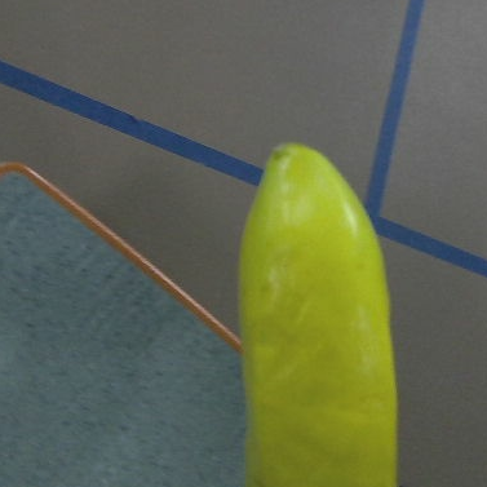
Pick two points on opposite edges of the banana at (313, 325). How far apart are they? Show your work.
True size: about 3.6 cm
Edge pixels: (241, 327), (389, 323)
Apparent size = sqrt((389 - 241)^2 + (327 - 323)^2) = 148 px
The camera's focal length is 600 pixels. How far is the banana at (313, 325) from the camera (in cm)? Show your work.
Distance from the camera = focal length * true size / apparent size = 600 * 3.6 / 148 = 14.6 cm
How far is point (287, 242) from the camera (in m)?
0.140
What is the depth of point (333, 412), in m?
0.131
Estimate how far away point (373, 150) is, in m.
0.343
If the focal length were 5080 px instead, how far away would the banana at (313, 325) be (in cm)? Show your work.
Distance from the camera = focal length * true size / apparent size = 5080 * 3.6 / 148 = 123.6 cm
